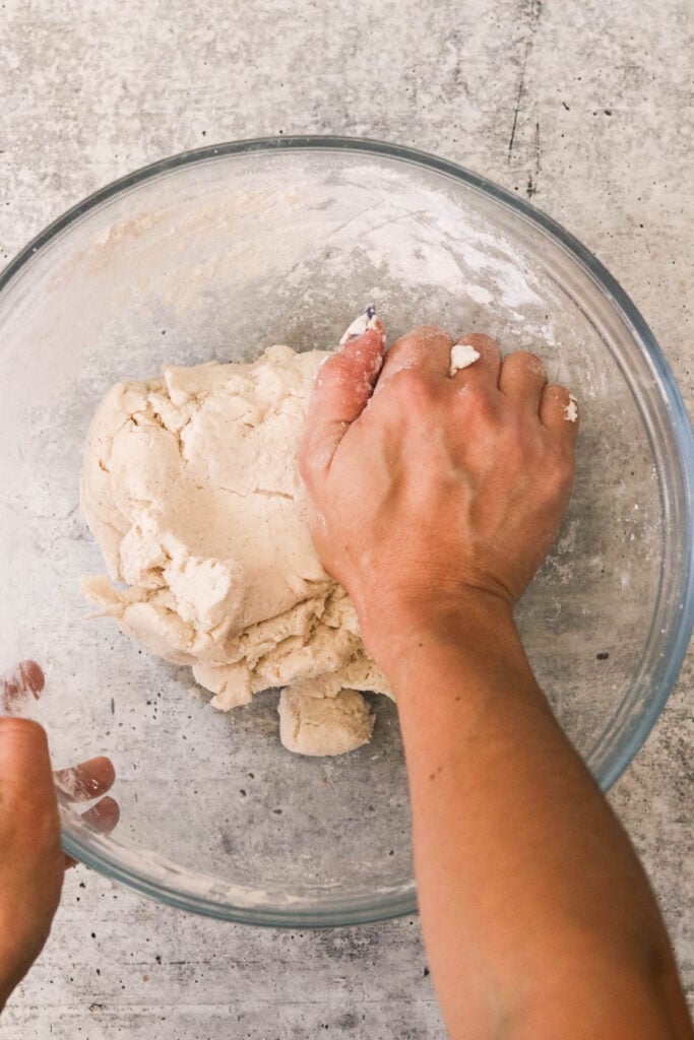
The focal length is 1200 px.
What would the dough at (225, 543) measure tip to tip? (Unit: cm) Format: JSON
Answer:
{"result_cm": 15.5}
